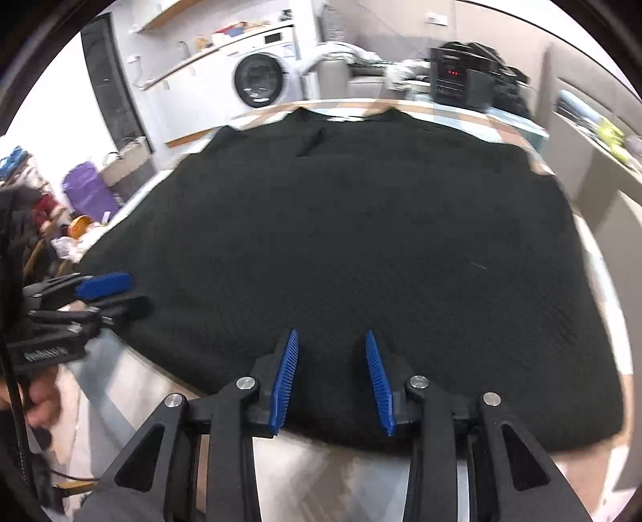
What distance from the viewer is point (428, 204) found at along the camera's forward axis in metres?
0.171

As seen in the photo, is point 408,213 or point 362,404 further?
point 408,213

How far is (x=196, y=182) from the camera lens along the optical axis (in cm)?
24.9

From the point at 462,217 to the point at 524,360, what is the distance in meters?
0.109

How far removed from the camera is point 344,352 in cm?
11.6

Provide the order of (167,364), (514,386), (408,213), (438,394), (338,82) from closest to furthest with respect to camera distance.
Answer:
1. (438,394)
2. (514,386)
3. (167,364)
4. (408,213)
5. (338,82)

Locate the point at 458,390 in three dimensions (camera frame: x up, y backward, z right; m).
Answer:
(-0.054, -0.096, 0.060)

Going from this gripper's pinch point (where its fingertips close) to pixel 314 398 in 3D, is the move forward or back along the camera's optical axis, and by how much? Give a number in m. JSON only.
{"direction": "back", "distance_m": 0.025}

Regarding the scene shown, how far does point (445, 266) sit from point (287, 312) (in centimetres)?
9.7

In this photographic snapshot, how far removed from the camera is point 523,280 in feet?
0.403

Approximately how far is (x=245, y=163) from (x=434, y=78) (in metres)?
0.886

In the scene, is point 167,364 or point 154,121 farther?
point 154,121

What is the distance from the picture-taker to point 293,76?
136.1 cm

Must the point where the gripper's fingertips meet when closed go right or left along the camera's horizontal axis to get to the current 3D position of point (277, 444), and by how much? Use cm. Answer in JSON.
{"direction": "left", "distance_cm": 2.7}

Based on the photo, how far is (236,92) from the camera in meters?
1.506

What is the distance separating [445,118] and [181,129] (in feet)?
9.109

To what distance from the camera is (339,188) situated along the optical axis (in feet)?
0.643

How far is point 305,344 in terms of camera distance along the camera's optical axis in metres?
0.122

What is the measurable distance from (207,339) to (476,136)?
0.436 metres

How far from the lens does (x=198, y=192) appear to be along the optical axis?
233mm

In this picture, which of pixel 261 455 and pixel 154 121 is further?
pixel 154 121

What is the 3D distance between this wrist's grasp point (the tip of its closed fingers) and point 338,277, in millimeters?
39

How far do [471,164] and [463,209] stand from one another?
8.6 centimetres

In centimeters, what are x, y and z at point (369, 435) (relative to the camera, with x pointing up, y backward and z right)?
(-7.1, -9.2, 1.7)

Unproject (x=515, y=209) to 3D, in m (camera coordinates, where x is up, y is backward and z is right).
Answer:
(0.057, -0.157, 0.156)

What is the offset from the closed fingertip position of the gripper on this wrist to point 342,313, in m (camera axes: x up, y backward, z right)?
(0.017, -0.001, 0.005)

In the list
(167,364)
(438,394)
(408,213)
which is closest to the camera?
(438,394)
